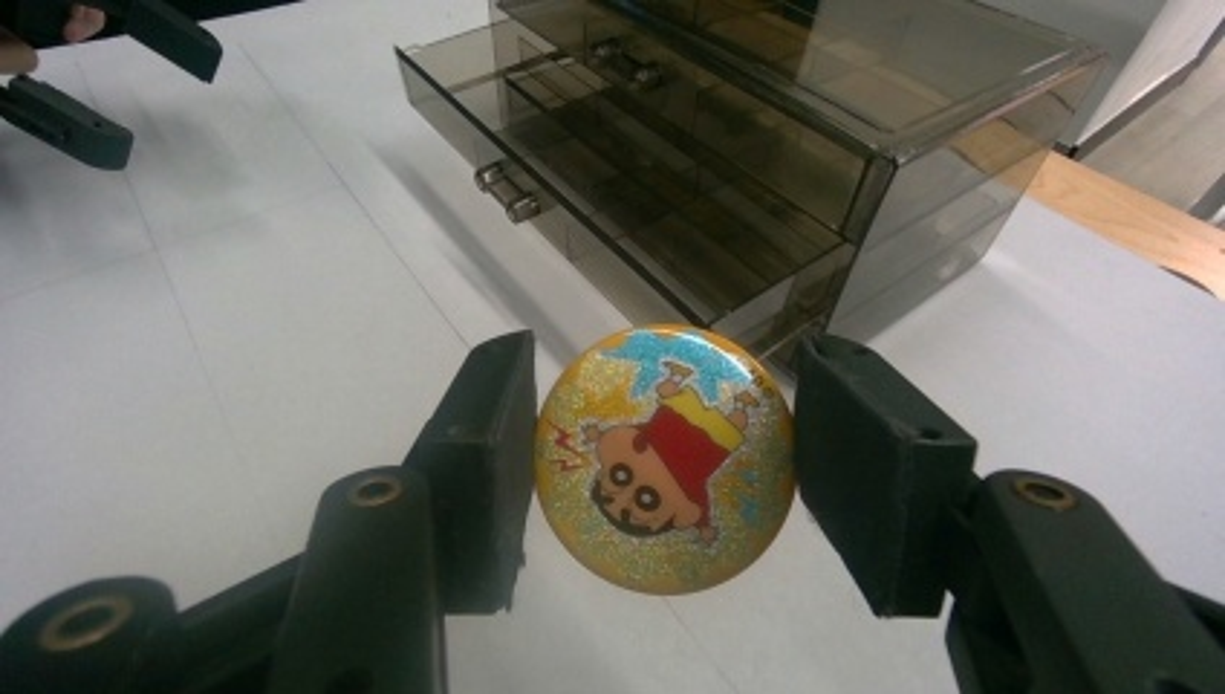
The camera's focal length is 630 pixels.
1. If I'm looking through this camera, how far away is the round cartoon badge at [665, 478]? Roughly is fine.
8 cm.
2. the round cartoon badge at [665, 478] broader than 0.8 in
Yes.
